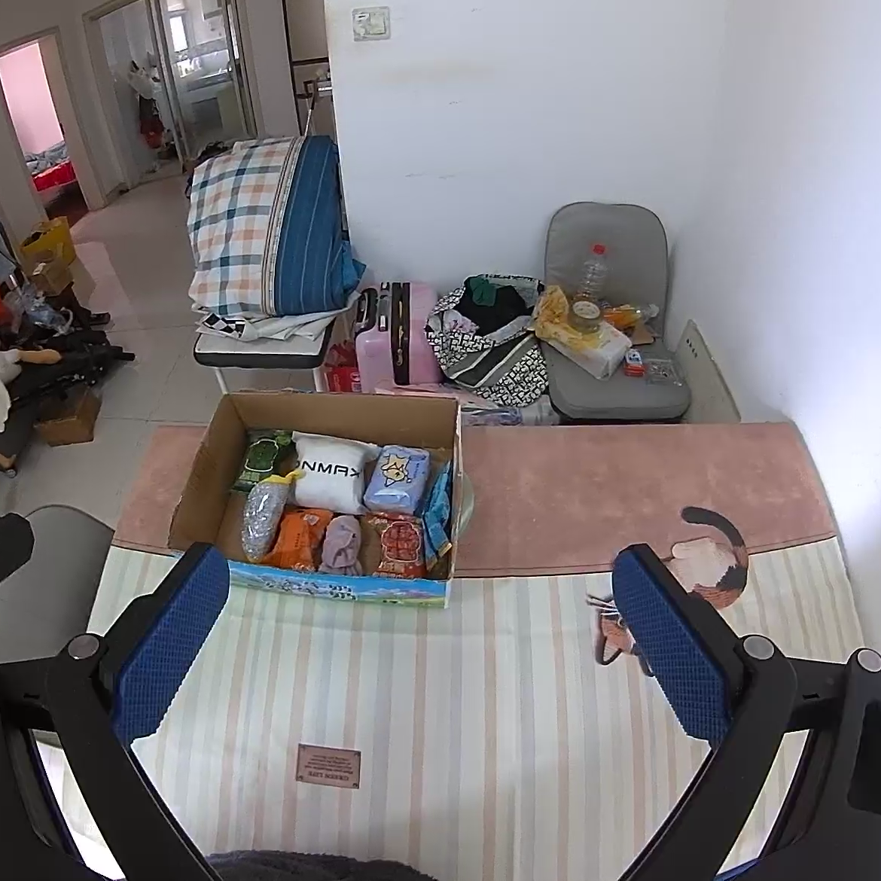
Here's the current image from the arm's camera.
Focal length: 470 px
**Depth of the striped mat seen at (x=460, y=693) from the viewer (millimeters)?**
Roughly 463mm.

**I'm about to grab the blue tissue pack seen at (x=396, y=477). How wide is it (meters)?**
Roughly 0.076m.

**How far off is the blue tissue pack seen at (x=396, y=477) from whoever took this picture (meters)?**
Roughly 0.610m.

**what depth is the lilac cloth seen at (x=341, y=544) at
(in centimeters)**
Roughly 53.8cm.

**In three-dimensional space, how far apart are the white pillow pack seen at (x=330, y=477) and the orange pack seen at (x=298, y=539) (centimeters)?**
Roughly 9.3cm.

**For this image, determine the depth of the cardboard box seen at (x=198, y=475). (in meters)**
Roughly 0.551m.

